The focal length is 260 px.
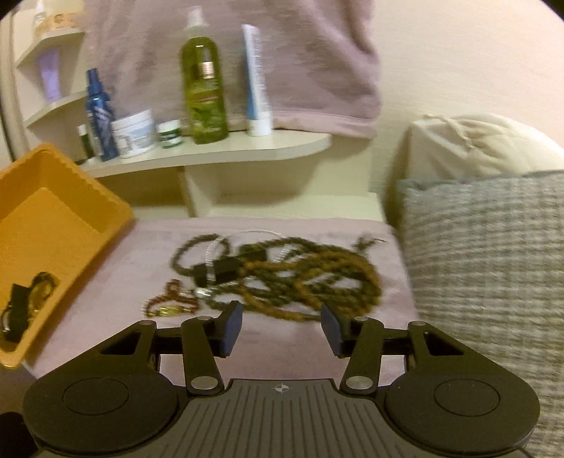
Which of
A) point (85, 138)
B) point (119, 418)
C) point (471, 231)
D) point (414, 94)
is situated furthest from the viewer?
point (85, 138)

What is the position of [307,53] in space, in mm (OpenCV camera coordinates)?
(31, -219, 244)

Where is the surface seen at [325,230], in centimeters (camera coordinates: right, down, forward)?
(5.0, -1.4, 29.2)

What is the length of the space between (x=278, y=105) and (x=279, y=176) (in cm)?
10.6

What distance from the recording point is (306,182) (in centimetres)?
36.7

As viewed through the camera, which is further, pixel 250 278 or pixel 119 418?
pixel 250 278

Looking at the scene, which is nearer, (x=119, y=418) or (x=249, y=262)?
(x=119, y=418)

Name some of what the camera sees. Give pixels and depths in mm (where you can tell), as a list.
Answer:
- fuzzy mauve towel (317, 225): 299 mm
- small reddish bead bracelet (169, 299)
- cream wooden shelf (246, 148): 260 mm

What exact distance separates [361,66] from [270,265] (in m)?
0.245

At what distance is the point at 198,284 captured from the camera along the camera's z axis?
0.232m

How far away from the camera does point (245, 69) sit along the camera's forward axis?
0.879 feet

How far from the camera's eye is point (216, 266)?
23.5cm

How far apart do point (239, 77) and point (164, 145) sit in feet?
0.428

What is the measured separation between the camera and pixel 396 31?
234 millimetres

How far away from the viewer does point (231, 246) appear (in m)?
0.281

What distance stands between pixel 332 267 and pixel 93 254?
10.46 inches

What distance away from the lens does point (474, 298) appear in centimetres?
14.2

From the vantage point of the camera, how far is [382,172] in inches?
14.24
